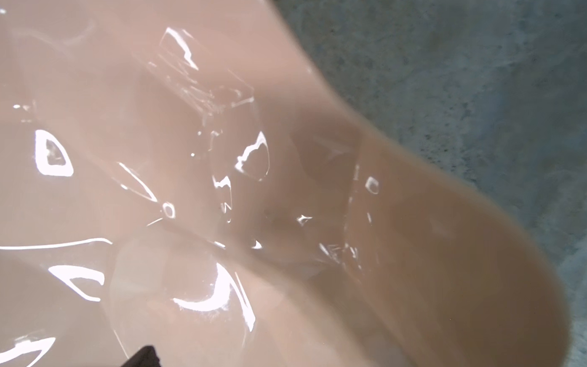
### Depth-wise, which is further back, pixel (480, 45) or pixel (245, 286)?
Pixel (245, 286)

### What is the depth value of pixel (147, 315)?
Approximately 0.129 meters

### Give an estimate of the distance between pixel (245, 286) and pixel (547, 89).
Approximately 0.133 meters

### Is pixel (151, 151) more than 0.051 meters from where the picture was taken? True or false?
True

